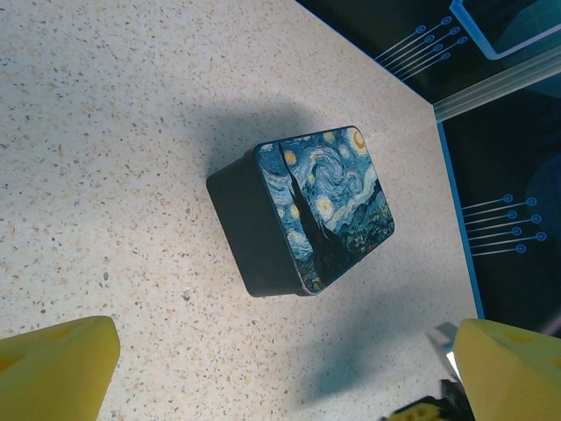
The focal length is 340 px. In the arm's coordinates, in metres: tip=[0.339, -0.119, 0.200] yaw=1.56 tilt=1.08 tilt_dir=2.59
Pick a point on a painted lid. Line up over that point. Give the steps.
Painted lid: pixel (328, 197)
Spot straight below the gripper: (85, 339)
Error right in the picture: about 0.159 m
Error up in the picture: about 0.126 m
Picture right, in the arm's axes = (cos(yaw), sin(yaw)) = (cos(1.56), sin(1.56)) = (0.011, 1.000)
Picture up, in the arm's axes = (-sin(yaw), cos(yaw)) = (-1.000, 0.011)
Move = error right * picture right + error up * picture up = 0.159 * (0.011, 1.000) + 0.126 * (-1.000, 0.011) = (-0.124, 0.160) m
Goal = tip + move = (0.339, -0.119) + (-0.124, 0.160) = (0.215, 0.041) m
Length of the move = sqrt((-0.124)^2 + 0.160^2) = 0.202 m
Lined up before moving (within 0.02 m)? 0.202 >= 0.02, so no
